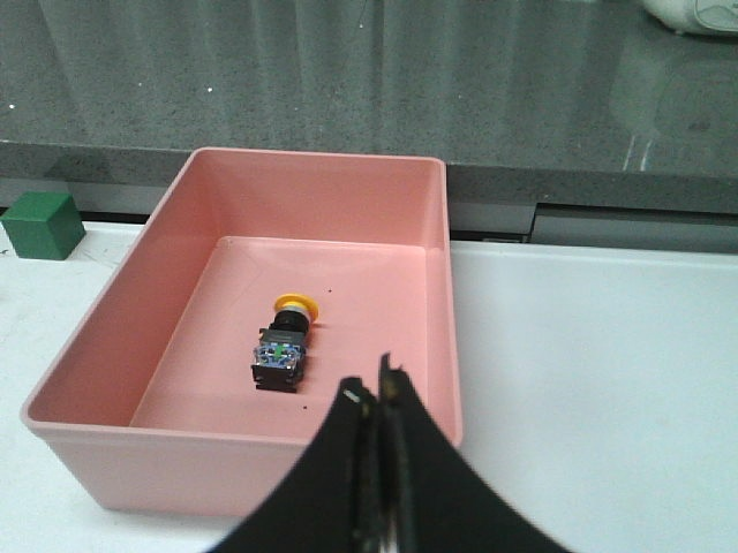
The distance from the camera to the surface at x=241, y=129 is 24 inches.
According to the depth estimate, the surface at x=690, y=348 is 19 inches from the camera.
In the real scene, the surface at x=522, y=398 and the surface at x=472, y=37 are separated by 24 inches, point to point.
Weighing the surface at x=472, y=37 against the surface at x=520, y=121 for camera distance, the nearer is the surface at x=520, y=121.
